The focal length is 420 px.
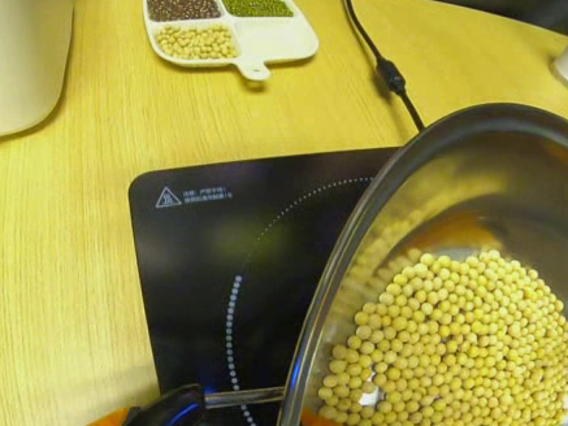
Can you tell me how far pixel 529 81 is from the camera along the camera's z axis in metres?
0.479

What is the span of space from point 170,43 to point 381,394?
1.082 feet

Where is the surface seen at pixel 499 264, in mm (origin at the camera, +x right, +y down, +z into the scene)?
(131, 32, 224)

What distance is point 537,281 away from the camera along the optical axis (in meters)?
0.227

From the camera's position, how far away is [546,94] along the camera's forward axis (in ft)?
1.568

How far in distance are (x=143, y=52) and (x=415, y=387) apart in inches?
13.45

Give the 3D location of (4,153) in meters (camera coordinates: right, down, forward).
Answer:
(-0.193, -0.052, 0.241)

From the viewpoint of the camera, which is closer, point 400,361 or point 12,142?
point 400,361

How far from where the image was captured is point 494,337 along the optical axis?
7.96 inches

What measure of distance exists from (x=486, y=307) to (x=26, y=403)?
0.863ft

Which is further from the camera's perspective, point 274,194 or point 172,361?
point 274,194

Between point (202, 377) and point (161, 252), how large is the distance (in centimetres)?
7.3

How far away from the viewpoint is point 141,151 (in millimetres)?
270

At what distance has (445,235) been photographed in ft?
0.688

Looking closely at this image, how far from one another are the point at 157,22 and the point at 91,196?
20.3 cm

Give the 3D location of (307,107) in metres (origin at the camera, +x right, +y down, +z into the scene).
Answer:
(0.021, -0.098, 0.330)

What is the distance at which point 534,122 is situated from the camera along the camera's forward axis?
0.554 feet

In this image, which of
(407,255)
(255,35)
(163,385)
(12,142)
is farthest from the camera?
(255,35)

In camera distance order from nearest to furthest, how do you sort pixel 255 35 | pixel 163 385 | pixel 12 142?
1. pixel 163 385
2. pixel 12 142
3. pixel 255 35

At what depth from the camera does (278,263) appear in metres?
0.209

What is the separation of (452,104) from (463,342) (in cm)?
29.0

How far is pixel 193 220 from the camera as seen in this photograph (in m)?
0.210

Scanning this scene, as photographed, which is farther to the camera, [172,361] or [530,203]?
[530,203]
